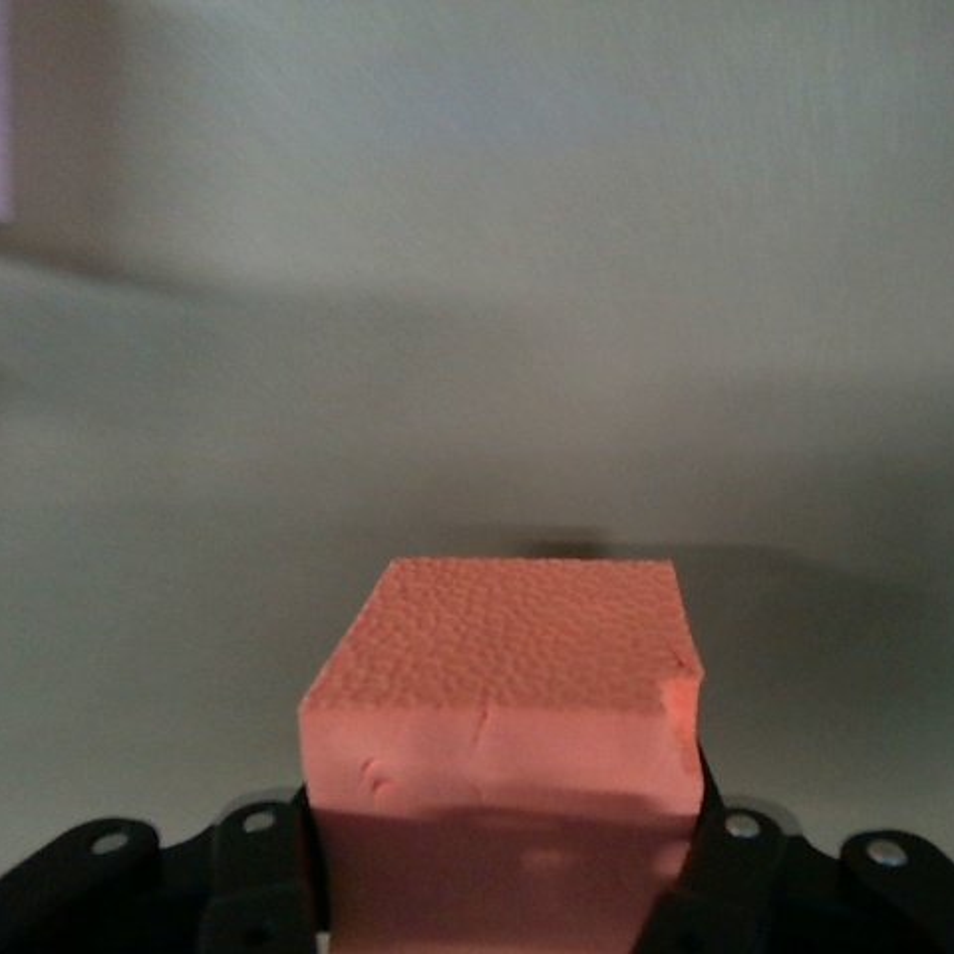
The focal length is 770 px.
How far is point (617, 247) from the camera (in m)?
0.179
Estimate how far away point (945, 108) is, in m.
0.171
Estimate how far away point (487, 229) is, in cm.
17.8
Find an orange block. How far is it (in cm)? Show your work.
Pixel: (499, 714)
Endpoints: (303, 756), (696, 756)
Size in the image = 696 - 303 = 393 px
Real size ≈ 6.0 cm
Depth = focal length * real size / size in the image = 770 * 6.0 / 393 = 11.8 cm
